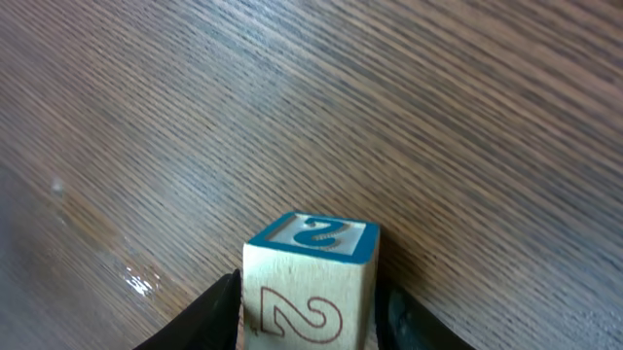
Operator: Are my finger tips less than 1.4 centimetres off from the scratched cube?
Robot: No.
